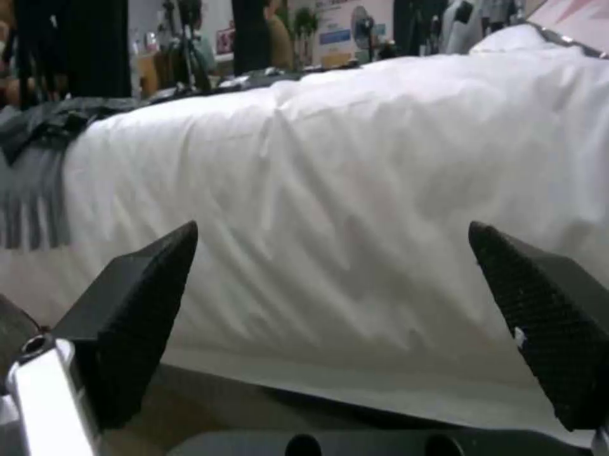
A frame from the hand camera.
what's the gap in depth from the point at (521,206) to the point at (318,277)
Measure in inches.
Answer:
3.6
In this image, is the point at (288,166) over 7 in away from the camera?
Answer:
yes
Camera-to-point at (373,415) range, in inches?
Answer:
16.9
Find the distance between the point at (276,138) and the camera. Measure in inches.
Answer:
14.3
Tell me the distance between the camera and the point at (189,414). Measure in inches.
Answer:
29.3
